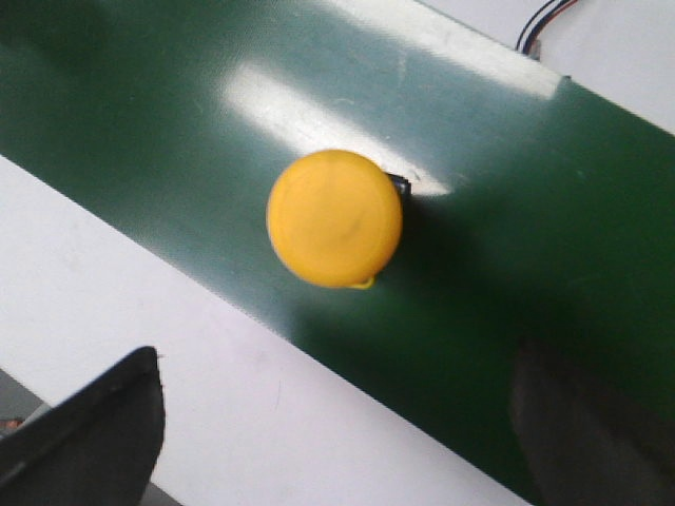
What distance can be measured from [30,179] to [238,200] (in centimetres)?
17.6

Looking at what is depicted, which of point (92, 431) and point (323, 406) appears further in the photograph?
point (323, 406)

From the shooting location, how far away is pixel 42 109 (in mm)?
242

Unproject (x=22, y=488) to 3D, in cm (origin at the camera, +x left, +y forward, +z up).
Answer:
(3.9, 6.6, -3.1)

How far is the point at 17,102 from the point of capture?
0.803 ft

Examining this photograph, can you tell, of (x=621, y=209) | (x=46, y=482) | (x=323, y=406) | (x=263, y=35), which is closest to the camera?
(x=46, y=482)

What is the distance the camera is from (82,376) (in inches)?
12.77

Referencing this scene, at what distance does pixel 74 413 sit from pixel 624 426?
0.282 feet

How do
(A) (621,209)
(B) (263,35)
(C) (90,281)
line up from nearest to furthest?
(A) (621,209) → (B) (263,35) → (C) (90,281)

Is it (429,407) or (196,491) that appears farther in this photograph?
(196,491)

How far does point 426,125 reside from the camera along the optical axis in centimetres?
21.0

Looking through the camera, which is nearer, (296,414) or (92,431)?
(92,431)

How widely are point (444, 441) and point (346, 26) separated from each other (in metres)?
0.17

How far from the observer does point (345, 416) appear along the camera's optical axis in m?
0.29

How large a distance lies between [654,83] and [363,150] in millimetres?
152

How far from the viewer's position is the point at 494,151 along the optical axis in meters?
0.21

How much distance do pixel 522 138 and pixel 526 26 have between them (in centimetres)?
8.5

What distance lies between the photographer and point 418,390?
21.5 cm

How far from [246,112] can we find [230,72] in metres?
0.02

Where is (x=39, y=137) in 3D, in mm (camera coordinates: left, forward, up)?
(137, 243, 48)

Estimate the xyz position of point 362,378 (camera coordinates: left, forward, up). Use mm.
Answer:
(-12, 219, -58)

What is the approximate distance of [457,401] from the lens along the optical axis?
0.697 feet

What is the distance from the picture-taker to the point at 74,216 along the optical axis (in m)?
0.32
